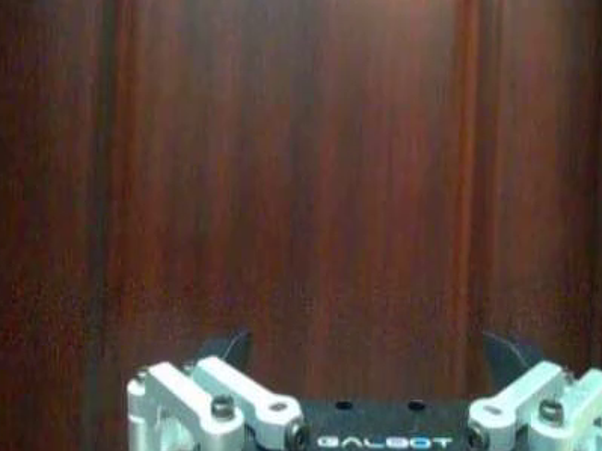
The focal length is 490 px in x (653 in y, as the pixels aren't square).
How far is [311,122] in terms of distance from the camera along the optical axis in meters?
0.537

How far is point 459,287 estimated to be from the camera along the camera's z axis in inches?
20.57

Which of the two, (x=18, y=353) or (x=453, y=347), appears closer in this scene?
(x=453, y=347)

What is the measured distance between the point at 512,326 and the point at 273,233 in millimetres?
270

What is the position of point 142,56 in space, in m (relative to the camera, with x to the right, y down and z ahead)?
(-0.175, -0.143, 0.558)

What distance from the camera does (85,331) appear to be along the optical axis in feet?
1.889

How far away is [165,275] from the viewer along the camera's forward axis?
0.564 m

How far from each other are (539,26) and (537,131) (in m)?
0.086

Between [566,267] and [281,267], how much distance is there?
0.308 meters

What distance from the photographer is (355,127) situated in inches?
20.92

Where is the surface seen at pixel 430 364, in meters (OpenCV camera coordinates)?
(0.143, 0.113, 0.530)

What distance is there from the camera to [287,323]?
1.802ft

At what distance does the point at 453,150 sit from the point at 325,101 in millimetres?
146

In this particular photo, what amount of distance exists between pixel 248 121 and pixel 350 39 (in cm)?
13.2

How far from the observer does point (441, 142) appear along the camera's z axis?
1.704ft

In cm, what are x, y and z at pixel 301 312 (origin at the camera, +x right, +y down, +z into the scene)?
(0.3, 7.2, 54.7)

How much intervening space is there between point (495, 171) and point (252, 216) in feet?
0.879

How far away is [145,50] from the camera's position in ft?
1.830

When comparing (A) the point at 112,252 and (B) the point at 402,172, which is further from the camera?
(A) the point at 112,252

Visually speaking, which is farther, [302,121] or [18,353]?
[18,353]

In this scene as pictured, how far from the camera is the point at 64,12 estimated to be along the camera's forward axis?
1.855ft
